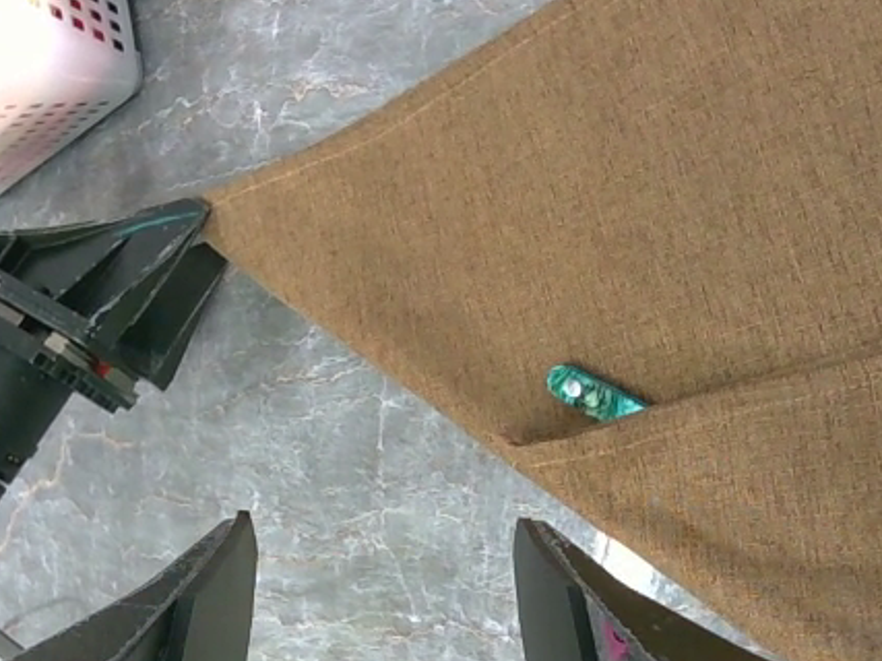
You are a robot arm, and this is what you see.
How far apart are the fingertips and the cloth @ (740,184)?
18.6 cm.
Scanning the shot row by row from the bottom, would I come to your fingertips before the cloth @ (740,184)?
Yes.
